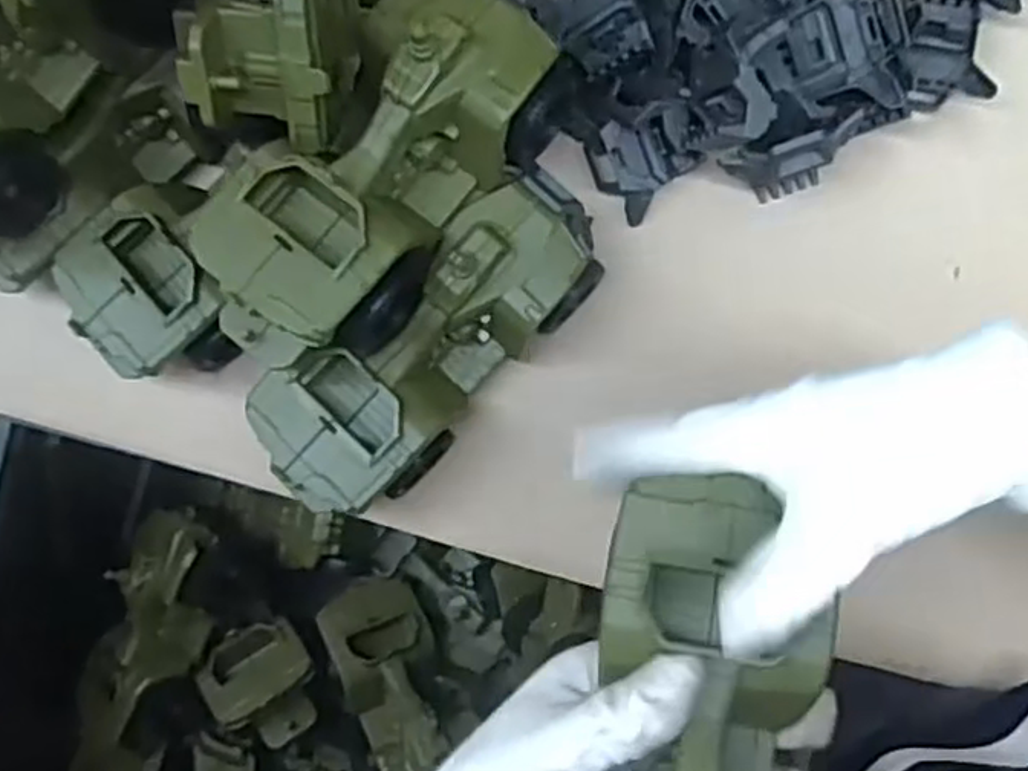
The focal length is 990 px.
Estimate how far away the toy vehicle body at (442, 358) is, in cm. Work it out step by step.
Edge pixels: (279, 481), (587, 219)
Real size ≈ 19.8 cm
Size in the image = √((587 - 279)² + (481 - 219)²) = 404 px
Depth = focal length × real size / size in the image = 990 × 19.8 / 404 = 48.5 cm
